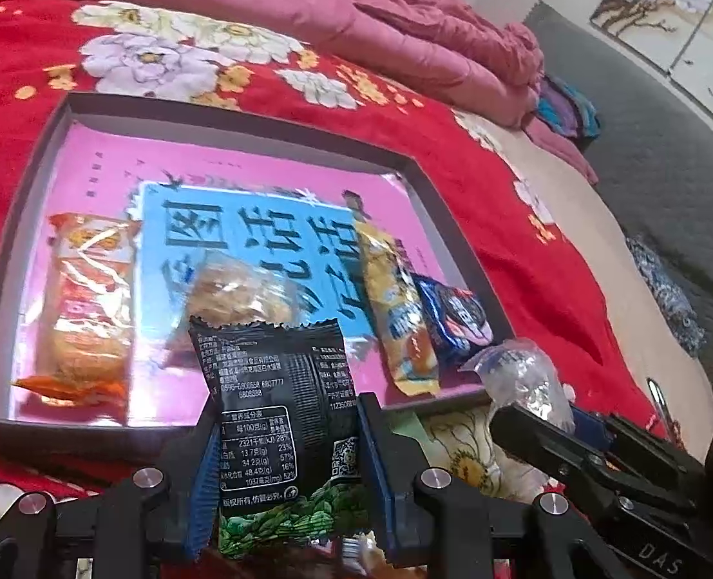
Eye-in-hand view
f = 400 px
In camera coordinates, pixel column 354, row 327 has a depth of 23.6cm.
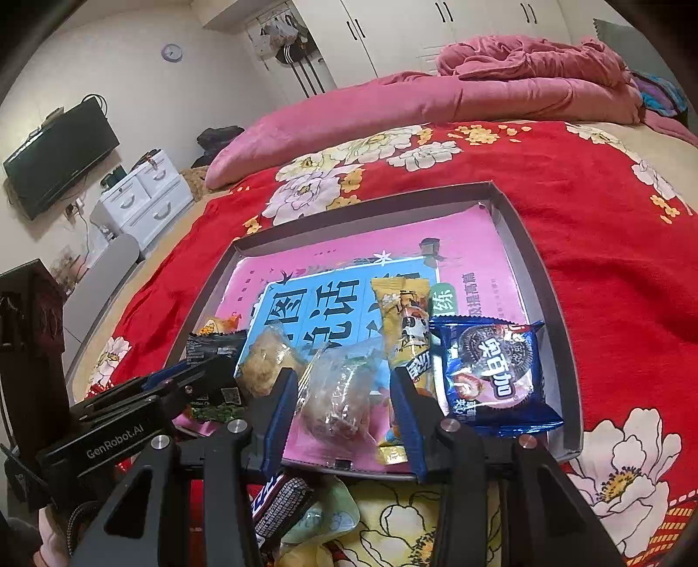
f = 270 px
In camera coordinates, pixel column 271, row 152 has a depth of 56.7cm.
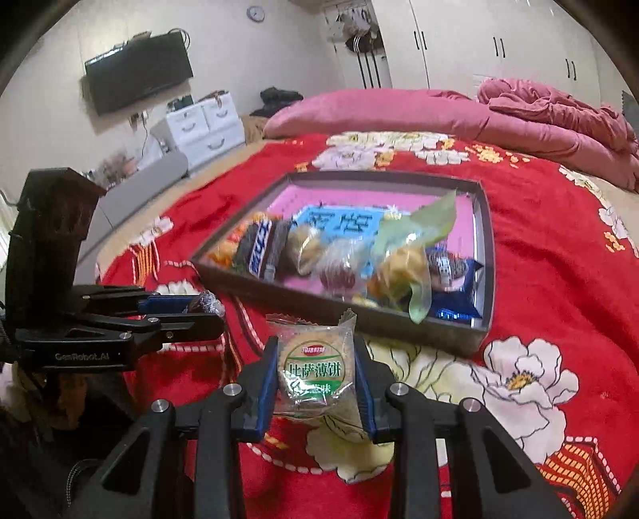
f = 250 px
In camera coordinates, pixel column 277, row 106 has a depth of 183.5cm.
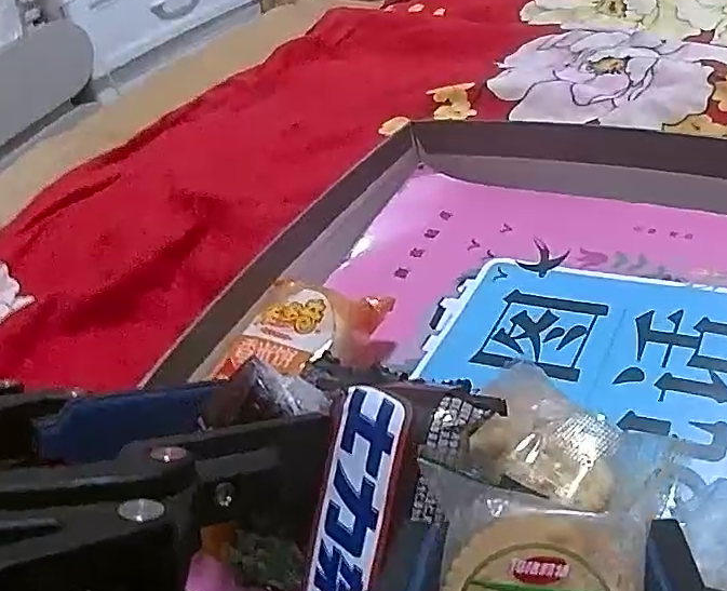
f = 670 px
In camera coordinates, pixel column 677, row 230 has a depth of 23.4cm.
